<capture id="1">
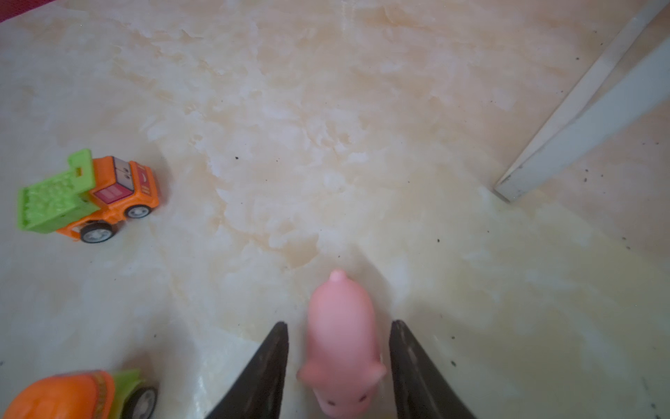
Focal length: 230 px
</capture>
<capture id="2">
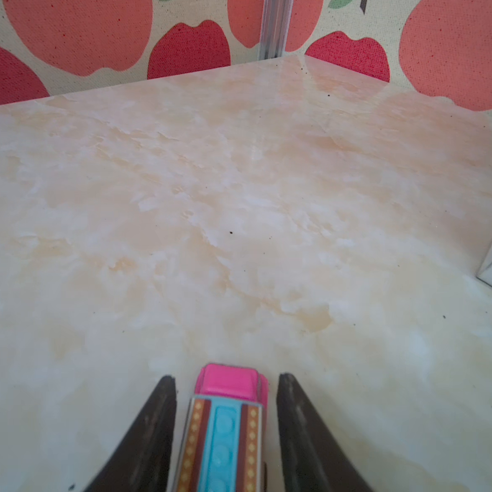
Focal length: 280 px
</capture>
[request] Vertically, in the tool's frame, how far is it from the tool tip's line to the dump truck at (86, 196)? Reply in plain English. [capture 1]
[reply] A correction of 0.037 m up.
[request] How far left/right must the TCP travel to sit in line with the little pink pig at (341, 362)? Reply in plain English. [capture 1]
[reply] 0.002 m to the right, approximately.
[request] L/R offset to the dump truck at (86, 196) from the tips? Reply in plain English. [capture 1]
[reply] Should be 0.121 m to the left.
